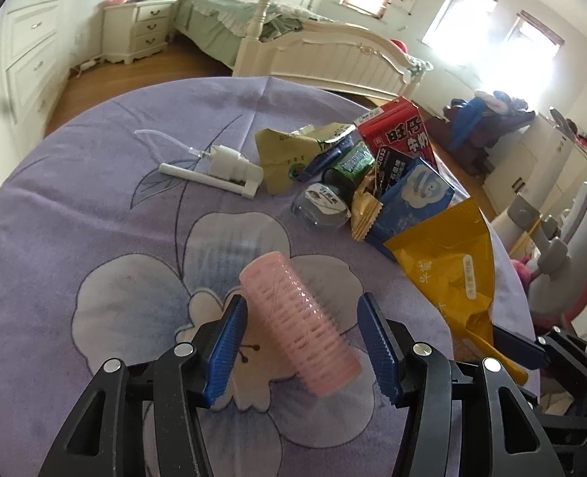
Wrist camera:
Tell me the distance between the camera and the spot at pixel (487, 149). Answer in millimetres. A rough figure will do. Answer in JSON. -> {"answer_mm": 2001}
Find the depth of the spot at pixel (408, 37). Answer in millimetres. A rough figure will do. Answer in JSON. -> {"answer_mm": 2370}
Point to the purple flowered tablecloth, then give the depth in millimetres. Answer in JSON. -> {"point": [93, 213], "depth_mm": 123}
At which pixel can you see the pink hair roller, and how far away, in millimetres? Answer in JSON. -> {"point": [297, 324], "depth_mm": 108}
